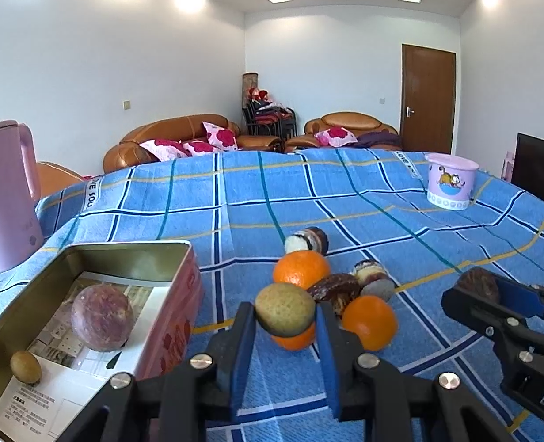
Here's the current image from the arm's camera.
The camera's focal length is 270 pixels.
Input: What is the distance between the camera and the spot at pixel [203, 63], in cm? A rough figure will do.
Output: 323cm.
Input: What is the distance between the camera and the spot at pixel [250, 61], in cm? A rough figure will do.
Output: 413cm.
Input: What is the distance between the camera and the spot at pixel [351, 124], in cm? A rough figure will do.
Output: 359cm.
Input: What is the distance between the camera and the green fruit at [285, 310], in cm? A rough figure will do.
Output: 11cm.
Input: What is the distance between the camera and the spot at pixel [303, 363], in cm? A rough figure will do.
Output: 16cm.
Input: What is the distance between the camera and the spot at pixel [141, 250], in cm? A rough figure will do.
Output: 22cm.
